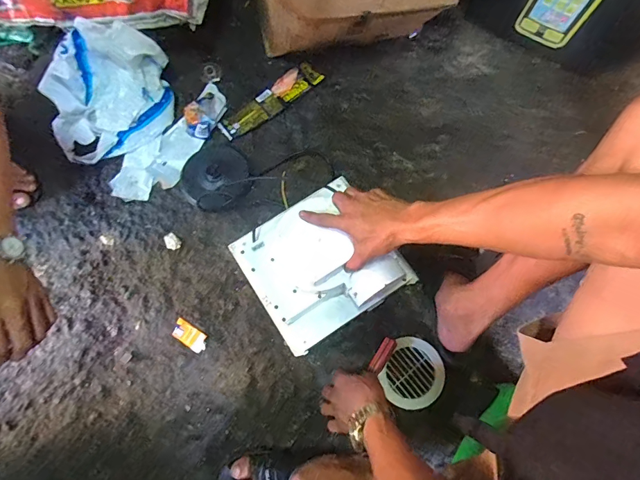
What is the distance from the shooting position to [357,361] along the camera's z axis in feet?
2.35

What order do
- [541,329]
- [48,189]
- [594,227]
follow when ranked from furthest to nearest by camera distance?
[48,189]
[541,329]
[594,227]

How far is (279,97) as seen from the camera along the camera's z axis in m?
0.90

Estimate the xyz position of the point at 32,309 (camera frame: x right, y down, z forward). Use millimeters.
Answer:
(-365, 88, 494)

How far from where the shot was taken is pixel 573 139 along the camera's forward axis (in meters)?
0.87

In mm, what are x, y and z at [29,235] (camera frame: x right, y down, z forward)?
(-595, -9, 798)

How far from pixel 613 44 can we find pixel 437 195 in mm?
504

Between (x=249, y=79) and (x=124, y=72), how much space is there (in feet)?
0.89

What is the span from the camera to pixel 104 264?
2.582 feet

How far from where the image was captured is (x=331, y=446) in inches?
26.35

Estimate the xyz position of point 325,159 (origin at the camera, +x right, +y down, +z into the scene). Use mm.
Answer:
(12, -174, 847)

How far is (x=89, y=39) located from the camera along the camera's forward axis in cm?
79.4

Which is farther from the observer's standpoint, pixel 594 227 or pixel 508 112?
pixel 508 112

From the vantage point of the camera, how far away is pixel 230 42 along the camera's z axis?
91.2 centimetres

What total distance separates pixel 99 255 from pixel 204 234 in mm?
214

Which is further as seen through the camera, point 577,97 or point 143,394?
point 577,97

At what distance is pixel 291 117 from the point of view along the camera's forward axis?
89.8 centimetres

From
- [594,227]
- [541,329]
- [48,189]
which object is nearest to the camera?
[594,227]

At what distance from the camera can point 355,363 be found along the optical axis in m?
0.71

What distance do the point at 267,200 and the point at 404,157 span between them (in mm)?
316

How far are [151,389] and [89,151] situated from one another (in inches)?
20.20

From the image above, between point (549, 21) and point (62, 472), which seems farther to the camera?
point (549, 21)

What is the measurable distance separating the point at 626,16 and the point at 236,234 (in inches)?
35.11
